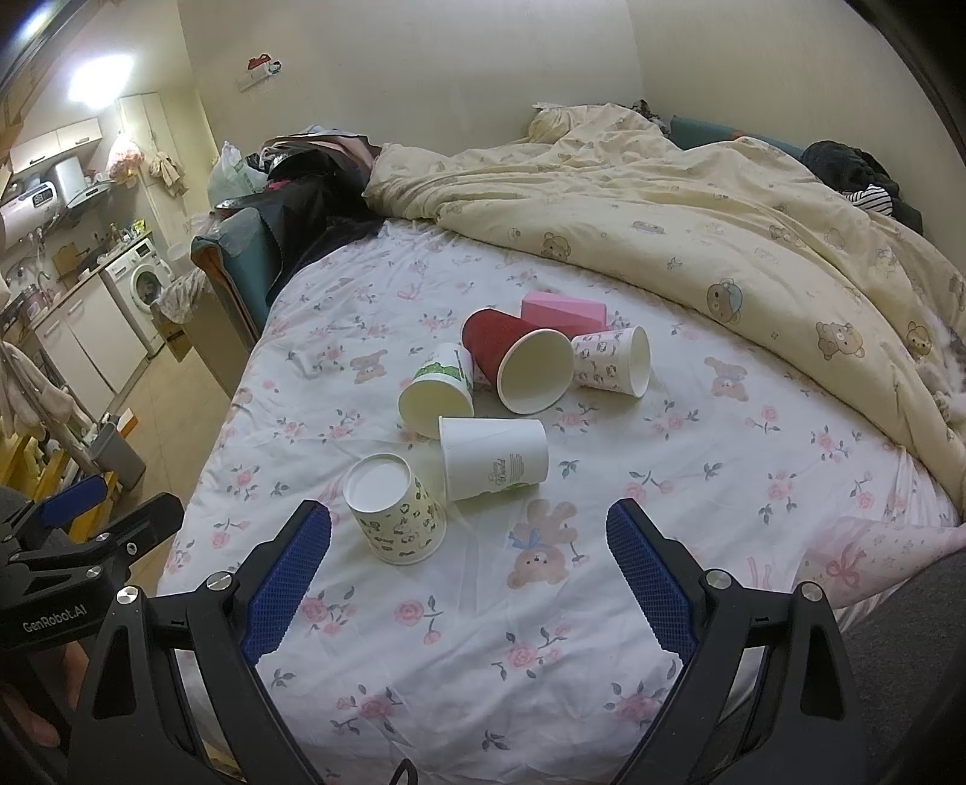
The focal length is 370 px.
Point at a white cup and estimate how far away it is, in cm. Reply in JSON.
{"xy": [492, 456], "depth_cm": 27.0}
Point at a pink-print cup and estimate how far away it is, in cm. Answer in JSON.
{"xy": [610, 358], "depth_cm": 32.8}
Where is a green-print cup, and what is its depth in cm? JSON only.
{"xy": [438, 389], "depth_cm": 32.9}
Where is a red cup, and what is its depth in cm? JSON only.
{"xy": [520, 358], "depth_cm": 33.2}
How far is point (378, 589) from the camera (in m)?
0.257
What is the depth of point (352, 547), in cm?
28.6
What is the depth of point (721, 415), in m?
0.299
